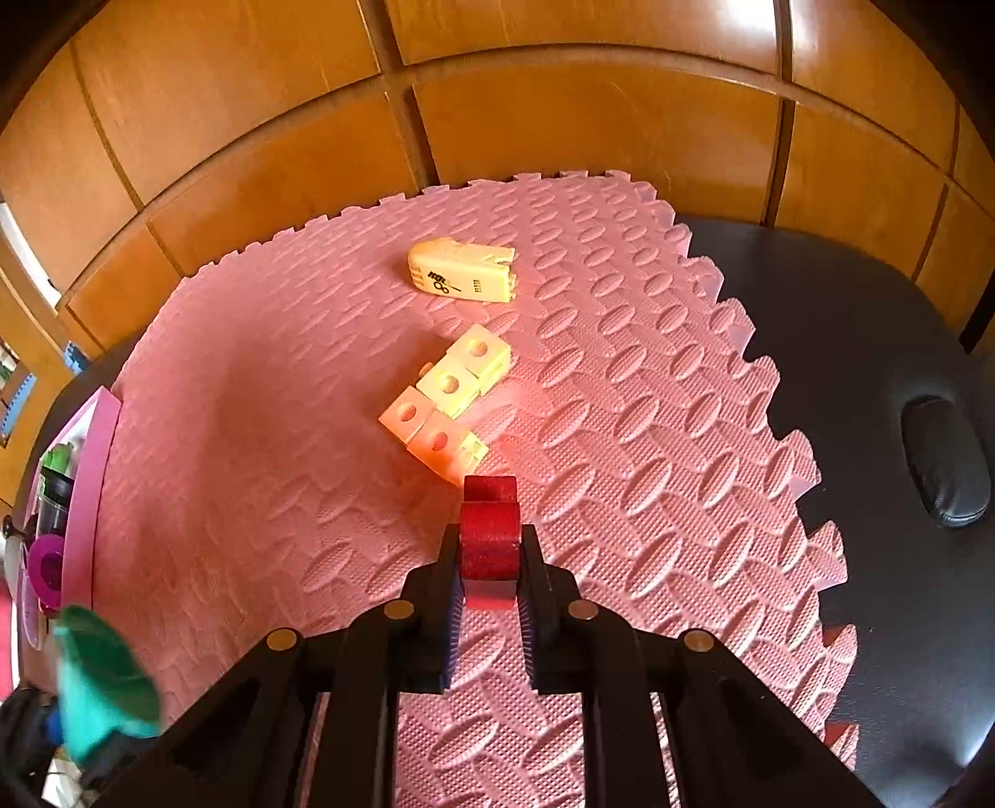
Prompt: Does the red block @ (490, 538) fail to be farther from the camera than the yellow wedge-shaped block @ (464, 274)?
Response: yes

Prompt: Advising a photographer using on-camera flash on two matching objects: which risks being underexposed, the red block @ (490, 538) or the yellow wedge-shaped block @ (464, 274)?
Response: the yellow wedge-shaped block

